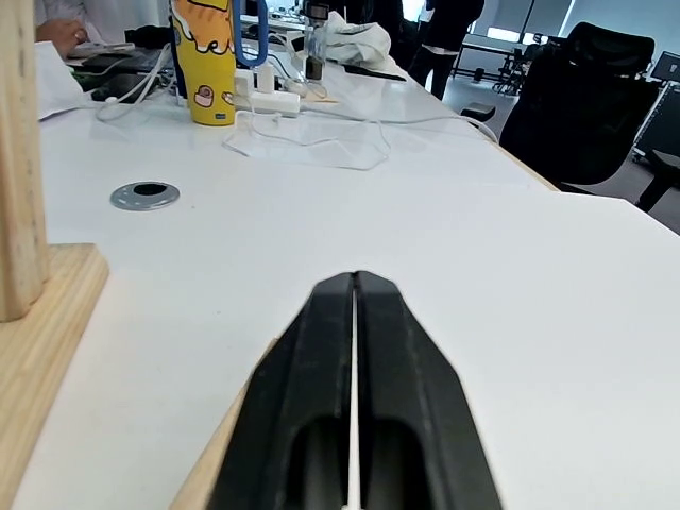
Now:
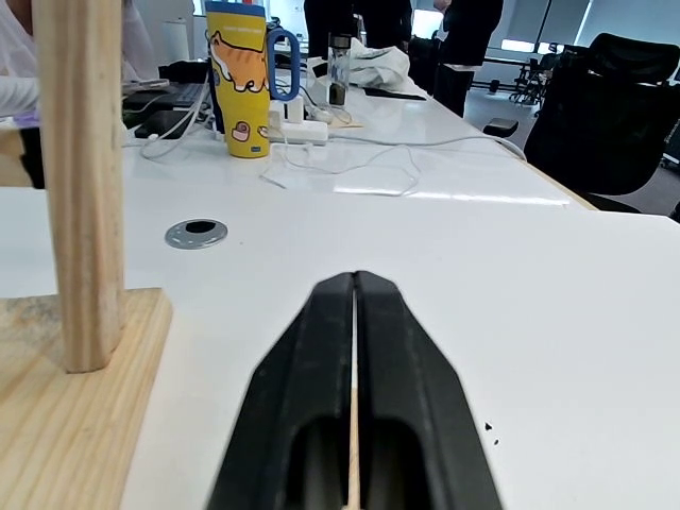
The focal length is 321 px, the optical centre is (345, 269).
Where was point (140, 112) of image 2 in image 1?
[101, 75]
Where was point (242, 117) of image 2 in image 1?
[205, 80]
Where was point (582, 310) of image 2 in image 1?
[531, 281]
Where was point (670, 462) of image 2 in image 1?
[601, 421]
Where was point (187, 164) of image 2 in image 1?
[145, 128]
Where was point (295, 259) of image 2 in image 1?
[250, 225]
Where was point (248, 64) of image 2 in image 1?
[210, 23]
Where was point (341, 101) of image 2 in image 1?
[318, 76]
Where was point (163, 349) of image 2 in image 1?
[94, 306]
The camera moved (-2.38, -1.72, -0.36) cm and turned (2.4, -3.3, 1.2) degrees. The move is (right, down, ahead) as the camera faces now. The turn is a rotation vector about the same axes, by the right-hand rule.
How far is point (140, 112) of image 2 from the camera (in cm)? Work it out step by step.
Same point in image 1: (101, 75)
Lens distortion: small
Without the rotation = (101, 75) rotated by (-2.4, 3.3, -1.2) degrees = (131, 105)
Parallax in x = 131 - 140 = -9 px, too small to triangulate
Depth ~ 72.8 cm
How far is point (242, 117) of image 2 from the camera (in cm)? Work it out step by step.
Same point in image 1: (205, 80)
Lens distortion: small
Without the rotation = (205, 80) rotated by (-2.4, 3.3, -1.2) degrees = (226, 104)
Parallax in x = 226 - 242 = -16 px
Pixels from centre = 226 - 345 = -119 px
Depth = (focal length * move right - pixels from centre * move ahead) / parallax = (321 * (-2.38) - (-119) * (-0.36)) / (-16) = (-763.98 - 42.84) / (-16) = -806.82 / (-16) = 50.4 cm
